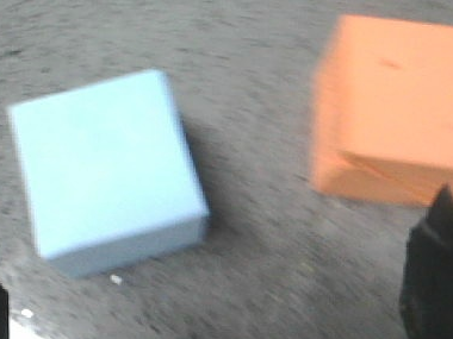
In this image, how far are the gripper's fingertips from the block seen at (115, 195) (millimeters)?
95 mm in a straight line.
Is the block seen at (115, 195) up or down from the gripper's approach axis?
Move down.
